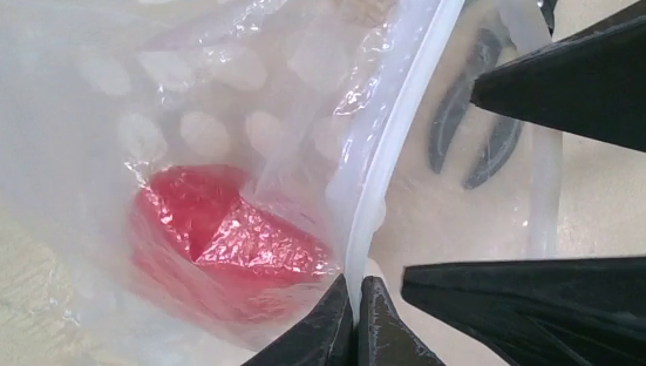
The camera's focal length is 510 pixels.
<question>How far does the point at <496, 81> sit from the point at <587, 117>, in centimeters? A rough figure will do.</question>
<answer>Best guess: 3 cm.</answer>
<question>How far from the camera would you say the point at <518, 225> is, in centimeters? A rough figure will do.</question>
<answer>Roughly 34 cm.</answer>
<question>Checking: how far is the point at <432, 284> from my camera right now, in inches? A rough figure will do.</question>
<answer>Somewhere near 5 in.</answer>
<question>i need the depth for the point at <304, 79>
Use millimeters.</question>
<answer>Close to 310 mm.</answer>
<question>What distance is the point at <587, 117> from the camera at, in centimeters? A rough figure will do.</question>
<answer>I'd say 17 cm.</answer>
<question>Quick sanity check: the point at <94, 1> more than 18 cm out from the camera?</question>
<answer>Yes.</answer>
